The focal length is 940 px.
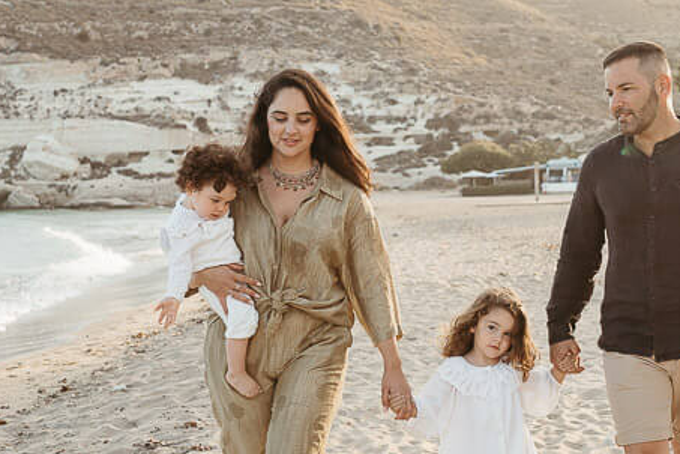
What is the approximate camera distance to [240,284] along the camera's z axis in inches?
124

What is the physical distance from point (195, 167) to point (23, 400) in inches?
250

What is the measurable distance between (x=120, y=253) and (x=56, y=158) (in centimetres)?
3601

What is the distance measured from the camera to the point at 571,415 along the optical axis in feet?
21.8

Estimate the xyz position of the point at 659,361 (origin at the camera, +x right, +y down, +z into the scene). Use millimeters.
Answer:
(1089, 457, 3135)

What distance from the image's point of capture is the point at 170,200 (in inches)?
2317

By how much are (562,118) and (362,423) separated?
61.6 m

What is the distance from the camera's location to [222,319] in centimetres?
328

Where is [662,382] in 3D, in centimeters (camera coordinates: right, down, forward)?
(110, 53, 313)

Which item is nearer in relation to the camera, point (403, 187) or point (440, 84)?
point (403, 187)

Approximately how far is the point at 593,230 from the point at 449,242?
1800 cm

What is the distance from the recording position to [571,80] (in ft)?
244

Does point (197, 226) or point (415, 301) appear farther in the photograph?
point (415, 301)

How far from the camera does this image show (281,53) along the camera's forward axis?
7122cm

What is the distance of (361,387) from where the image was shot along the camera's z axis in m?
7.81

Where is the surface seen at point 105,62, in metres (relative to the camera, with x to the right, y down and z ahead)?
(-16.98, -11.99, 69.42)

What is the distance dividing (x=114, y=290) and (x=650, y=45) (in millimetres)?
16025

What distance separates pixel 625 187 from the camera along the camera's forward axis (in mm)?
3205

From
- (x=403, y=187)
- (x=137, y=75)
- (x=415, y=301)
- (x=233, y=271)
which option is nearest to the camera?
(x=233, y=271)

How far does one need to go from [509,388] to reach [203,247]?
1.22m

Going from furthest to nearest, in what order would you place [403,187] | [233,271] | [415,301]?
[403,187], [415,301], [233,271]

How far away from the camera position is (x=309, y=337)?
3.24 metres
